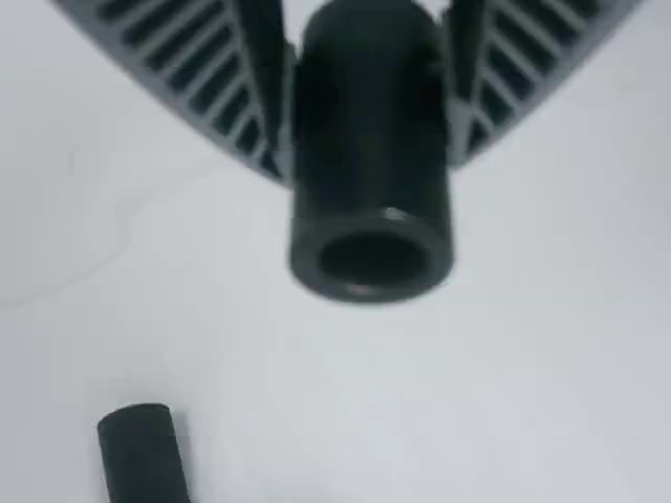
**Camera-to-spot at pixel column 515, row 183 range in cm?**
25.6 centimetres.

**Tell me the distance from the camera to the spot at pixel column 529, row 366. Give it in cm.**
28.3 centimetres.

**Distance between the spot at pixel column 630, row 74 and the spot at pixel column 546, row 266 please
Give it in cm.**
11.0 centimetres.

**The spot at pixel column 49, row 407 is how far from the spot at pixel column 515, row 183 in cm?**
27.2 centimetres.

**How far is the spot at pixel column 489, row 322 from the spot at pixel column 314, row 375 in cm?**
10.4 centimetres.

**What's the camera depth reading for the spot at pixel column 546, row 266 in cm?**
27.1 centimetres.

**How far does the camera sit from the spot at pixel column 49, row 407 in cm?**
24.8 centimetres.

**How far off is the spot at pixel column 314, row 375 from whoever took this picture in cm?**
26.5 centimetres.

